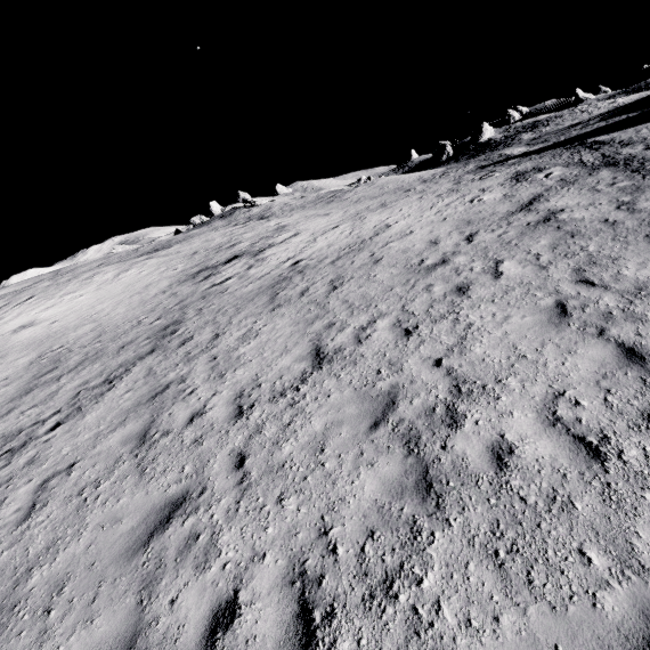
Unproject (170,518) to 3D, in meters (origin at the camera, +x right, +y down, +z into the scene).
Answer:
(-2.41, 3.00, 5.66)

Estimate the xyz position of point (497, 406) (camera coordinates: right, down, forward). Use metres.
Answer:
(2.74, 1.29, 5.97)

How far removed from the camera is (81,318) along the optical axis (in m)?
15.5

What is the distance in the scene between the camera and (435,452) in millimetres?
5523

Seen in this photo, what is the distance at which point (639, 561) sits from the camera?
382cm

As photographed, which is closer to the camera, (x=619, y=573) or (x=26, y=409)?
(x=619, y=573)

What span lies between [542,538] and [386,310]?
6193 mm

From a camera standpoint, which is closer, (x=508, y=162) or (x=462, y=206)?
(x=462, y=206)

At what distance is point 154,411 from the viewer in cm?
838

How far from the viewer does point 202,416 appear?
7723mm

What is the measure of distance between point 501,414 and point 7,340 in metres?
18.4

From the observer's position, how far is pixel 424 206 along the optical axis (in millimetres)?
18608

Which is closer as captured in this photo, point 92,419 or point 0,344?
point 92,419

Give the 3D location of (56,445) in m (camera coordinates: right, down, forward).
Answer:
(-6.18, 2.75, 8.20)

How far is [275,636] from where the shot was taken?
3996mm

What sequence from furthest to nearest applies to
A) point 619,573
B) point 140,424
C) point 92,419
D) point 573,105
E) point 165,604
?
point 573,105
point 92,419
point 140,424
point 165,604
point 619,573

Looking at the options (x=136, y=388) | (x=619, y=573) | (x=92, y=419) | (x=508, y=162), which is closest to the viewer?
(x=619, y=573)

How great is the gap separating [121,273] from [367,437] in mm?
19426

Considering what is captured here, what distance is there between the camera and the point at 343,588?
13.9 ft

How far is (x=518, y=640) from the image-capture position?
3525mm

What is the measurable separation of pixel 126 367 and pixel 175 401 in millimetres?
3400

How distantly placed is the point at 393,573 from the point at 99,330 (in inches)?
556

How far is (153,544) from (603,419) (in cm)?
668
